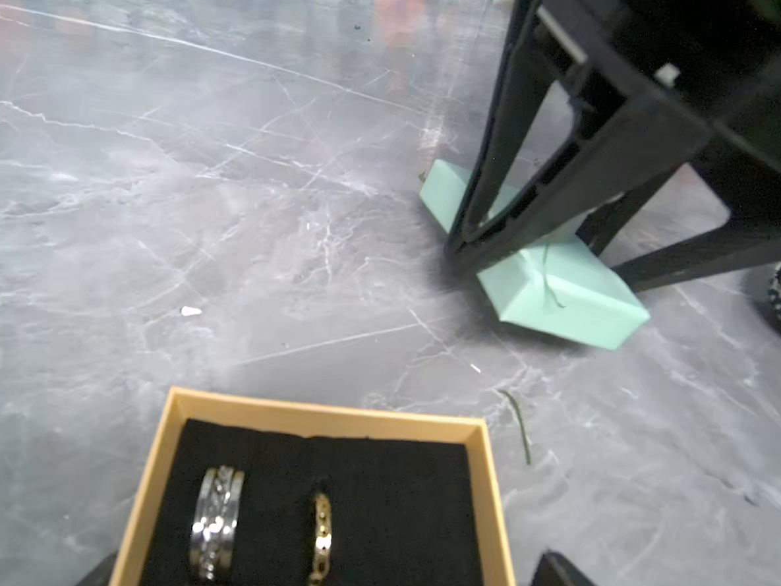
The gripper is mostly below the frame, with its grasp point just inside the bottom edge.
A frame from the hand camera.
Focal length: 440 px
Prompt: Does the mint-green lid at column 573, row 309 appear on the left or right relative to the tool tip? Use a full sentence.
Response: The mint-green lid at column 573, row 309 lies to the gripper's right.

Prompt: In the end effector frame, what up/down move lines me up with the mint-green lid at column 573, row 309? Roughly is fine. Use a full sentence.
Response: Looking through the wrist camera, the vertical separation between the gripper's forward line and the mint-green lid at column 573, row 309 is 28 millimeters up.

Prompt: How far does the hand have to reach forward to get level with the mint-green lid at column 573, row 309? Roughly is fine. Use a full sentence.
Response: Only counting the approach direction, the mint-green lid at column 573, row 309 is forward of the fingertip plane by 66 millimeters.

